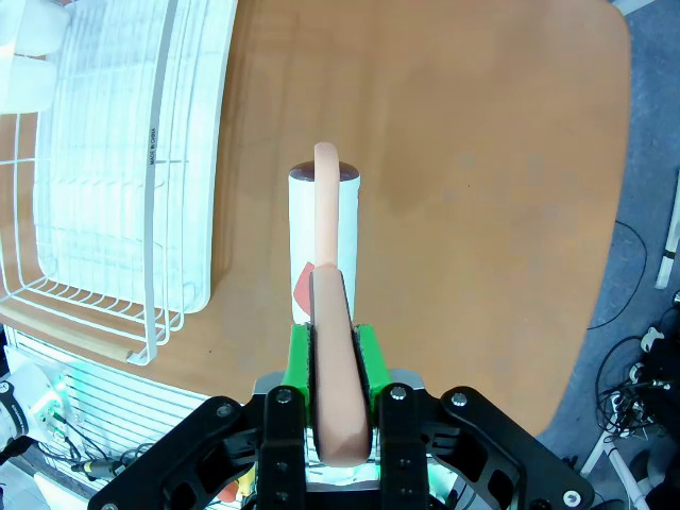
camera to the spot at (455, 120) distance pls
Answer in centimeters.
About 38.6 cm.
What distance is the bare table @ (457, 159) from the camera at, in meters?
Close to 0.396 m.
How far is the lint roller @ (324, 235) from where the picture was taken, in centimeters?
I'd say 20.1 cm.
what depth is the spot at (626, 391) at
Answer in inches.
51.7 in.
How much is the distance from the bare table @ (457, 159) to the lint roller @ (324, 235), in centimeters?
approx 25.6 cm
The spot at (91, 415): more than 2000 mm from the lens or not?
No
